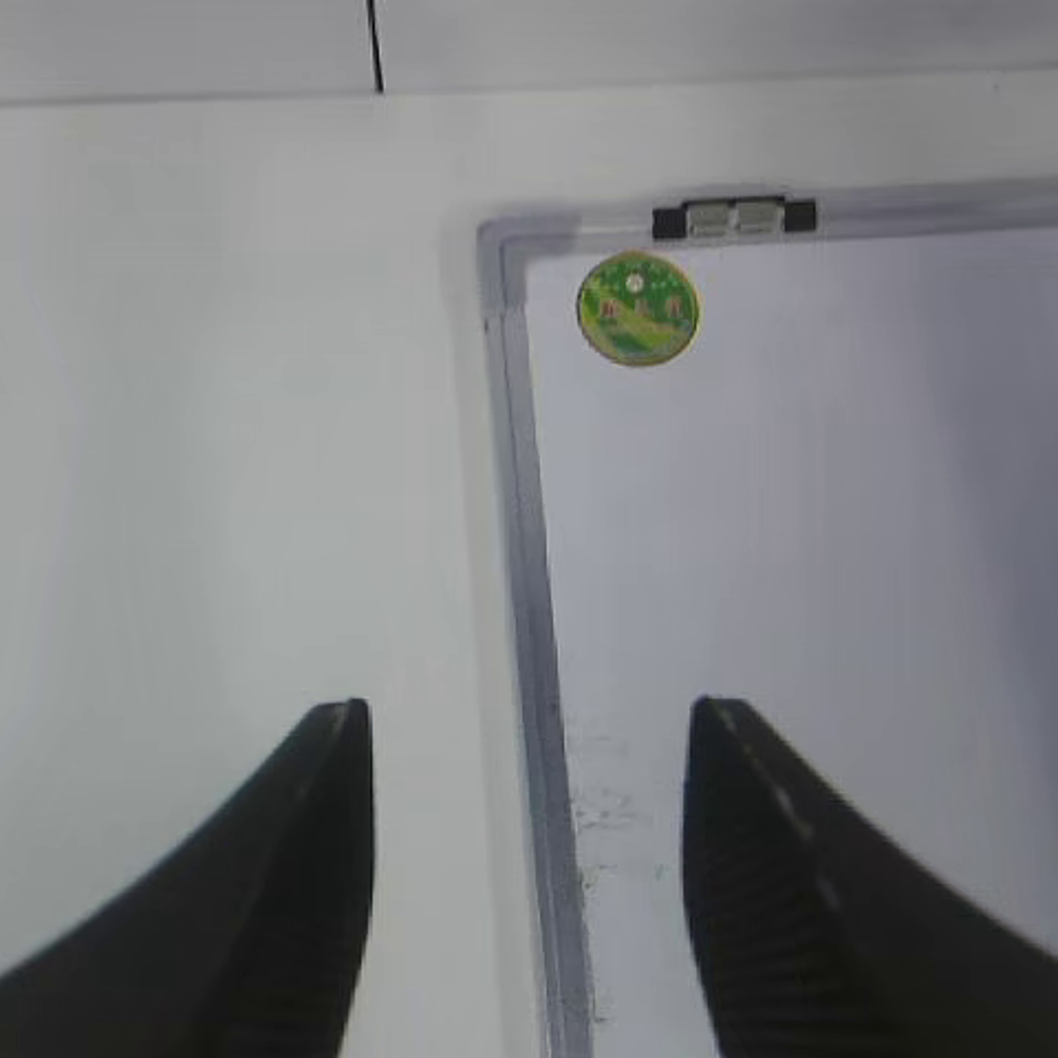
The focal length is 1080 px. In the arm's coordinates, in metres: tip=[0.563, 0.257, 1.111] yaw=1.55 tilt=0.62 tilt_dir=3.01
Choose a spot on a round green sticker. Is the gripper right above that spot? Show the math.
Round green sticker: at (638, 305)
Where the gripper would land: (457, 776)
Error right in the image ≈ 0.074 m
Error up in the image ≈ 0.202 m
Image right, in the arm's axes = (cos(yaw), sin(yaw)) = (cos(1.55), sin(1.55)) = (0.021, 1.000)
Image up, in the arm's axes = (-sin(yaw), cos(yaw)) = (-1.000, 0.021)
Move = error right × image right + error up × image up = 0.074 × (0.021, 1.000) + 0.202 × (-1.000, 0.021) = (-0.200, 0.078) m
Target = tip + move = (0.563, 0.257) + (-0.200, 0.078) = (0.363, 0.335) m
Distance to move = √((-0.200)² + 0.078²) = 0.215 m
Lined up (within 0.02 m)? 0.215 ≥ 0.02, so no
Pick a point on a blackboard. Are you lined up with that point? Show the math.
Blackboard: at (843, 532)
Where the gripper would land: (457, 776)
Error right in the image ≈ 0.159 m
Error up in the image ≈ 0.101 m
Image right, in the arm's axes = (cos(yaw), sin(yaw)) = (cos(1.55), sin(1.55)) = (0.021, 1.000)
Image up, in the arm's axes = (-sin(yaw), cos(yaw)) = (-1.000, 0.021)
Move = error right × image right + error up × image up = 0.159 × (0.021, 1.000) + 0.101 × (-1.000, 0.021) = (-0.098, 0.161) m
Target = tip + move = (0.563, 0.257) + (-0.098, 0.161) = (0.465, 0.418) m
Distance to move = √((-0.098)² + 0.161²) = 0.188 m
Lined up (within 0.02 m)? 0.188 ≥ 0.02, so no
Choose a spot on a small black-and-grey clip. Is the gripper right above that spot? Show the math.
Small black-and-grey clip: at (732, 217)
Where the gripper would land: (457, 776)
Error right in the image ≈ 0.117 m
Error up in the image ≈ 0.244 m
Image right, in the arm's axes = (cos(yaw), sin(yaw)) = (cos(1.55), sin(1.55)) = (0.021, 1.000)
Image up, in the arm's axes = (-sin(yaw), cos(yaw)) = (-1.000, 0.021)
Move = error right × image right + error up × image up = 0.117 × (0.021, 1.000) + 0.244 × (-1.000, 0.021) = (-0.242, 0.122) m
Target = tip + move = (0.563, 0.257) + (-0.242, 0.122) = (0.321, 0.379) m
Distance to move = √((-0.242)² + 0.122²) = 0.271 m
Lined up (within 0.02 m)? 0.271 ≥ 0.02, so no
